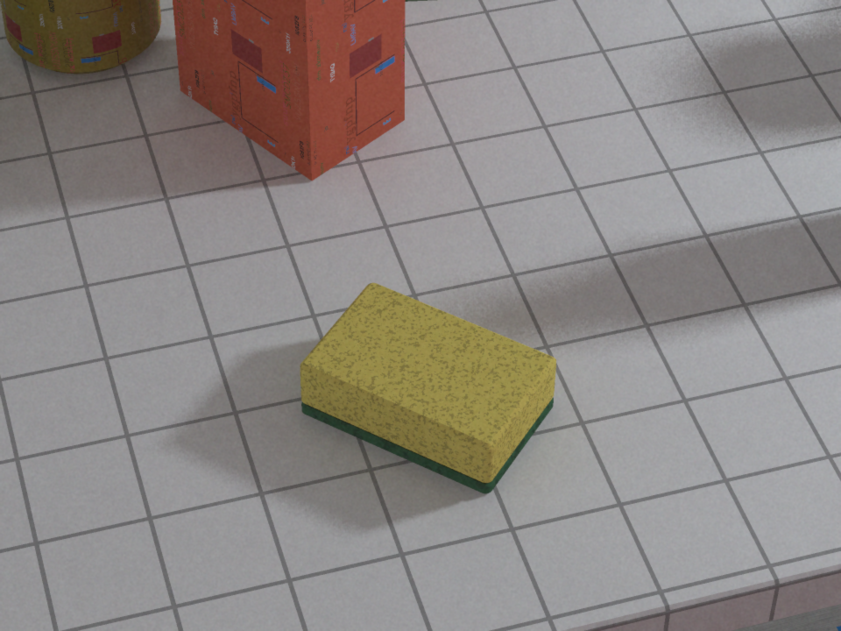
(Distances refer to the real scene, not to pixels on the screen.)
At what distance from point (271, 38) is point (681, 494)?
0.286m

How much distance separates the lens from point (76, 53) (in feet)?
3.678

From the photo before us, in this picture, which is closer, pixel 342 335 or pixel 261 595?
pixel 261 595

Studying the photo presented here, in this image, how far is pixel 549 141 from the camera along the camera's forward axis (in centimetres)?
110.5

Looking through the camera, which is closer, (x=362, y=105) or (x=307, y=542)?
(x=307, y=542)

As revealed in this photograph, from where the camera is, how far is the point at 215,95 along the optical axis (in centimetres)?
110.5

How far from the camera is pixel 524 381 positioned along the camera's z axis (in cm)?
95.1

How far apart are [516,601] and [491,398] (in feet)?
0.290

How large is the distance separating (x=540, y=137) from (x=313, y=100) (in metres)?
0.124

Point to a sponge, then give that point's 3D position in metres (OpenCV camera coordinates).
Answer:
[428, 386], at (0.003, 0.030, 0.948)

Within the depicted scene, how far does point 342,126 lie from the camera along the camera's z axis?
42.41 inches

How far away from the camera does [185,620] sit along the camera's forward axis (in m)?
0.900

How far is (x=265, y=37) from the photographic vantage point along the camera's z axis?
104.5 cm

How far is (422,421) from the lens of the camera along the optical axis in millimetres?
937

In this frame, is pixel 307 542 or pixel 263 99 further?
pixel 263 99

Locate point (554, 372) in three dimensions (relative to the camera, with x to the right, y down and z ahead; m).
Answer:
(0.057, 0.024, 0.964)

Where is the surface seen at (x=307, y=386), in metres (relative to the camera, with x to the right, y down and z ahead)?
(-0.048, 0.030, 0.963)

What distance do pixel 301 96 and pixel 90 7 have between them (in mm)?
128
